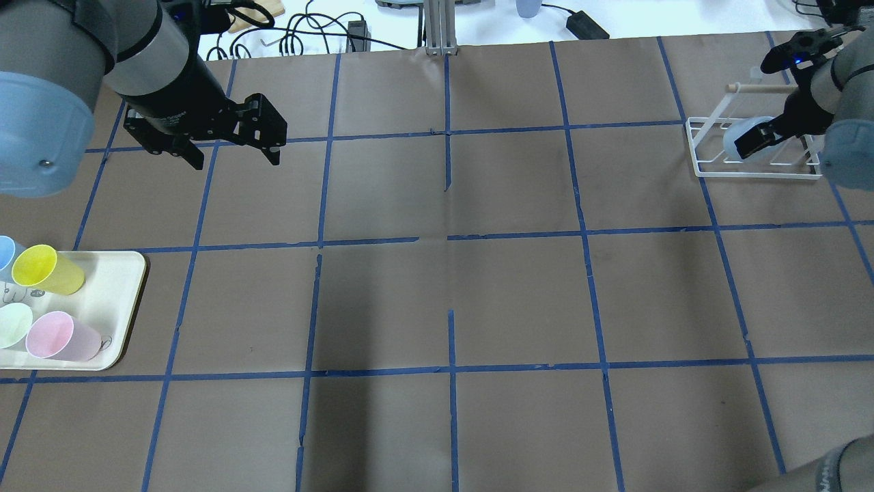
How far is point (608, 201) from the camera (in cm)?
89.8
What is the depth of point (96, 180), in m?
0.983
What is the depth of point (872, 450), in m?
0.281
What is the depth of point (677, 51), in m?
1.038
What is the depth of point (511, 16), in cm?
121.8
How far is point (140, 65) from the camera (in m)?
0.365
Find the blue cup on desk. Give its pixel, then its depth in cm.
(528, 9), 119.1 cm
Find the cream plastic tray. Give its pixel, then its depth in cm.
(108, 296), 86.9 cm
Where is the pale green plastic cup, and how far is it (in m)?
(16, 320), 0.809 m
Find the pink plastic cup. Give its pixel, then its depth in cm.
(57, 335), 80.0 cm
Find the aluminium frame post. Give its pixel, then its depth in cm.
(440, 18), 97.6 cm
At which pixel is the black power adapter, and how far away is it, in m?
(580, 24), 1.166 m
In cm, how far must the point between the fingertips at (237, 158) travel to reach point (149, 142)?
9.1
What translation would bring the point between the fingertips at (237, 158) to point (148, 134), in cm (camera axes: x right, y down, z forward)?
-6.1, -1.2, -7.1
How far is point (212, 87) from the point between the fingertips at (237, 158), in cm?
13.8
